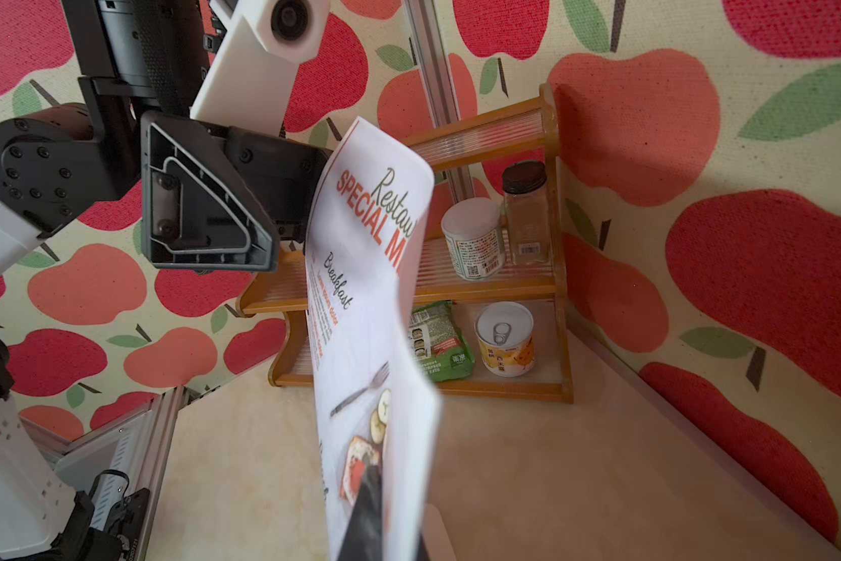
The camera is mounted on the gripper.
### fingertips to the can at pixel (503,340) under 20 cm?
Nope

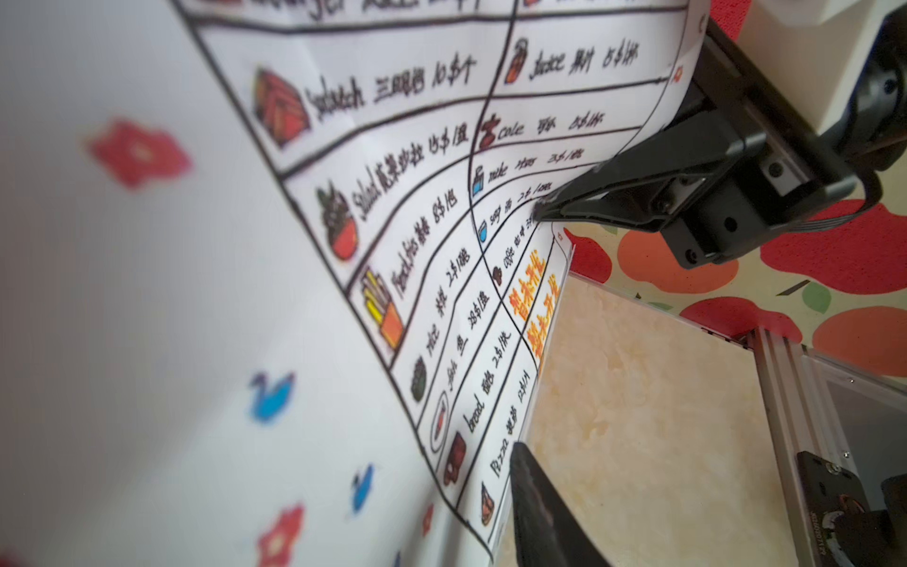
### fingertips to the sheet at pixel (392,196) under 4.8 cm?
Nope

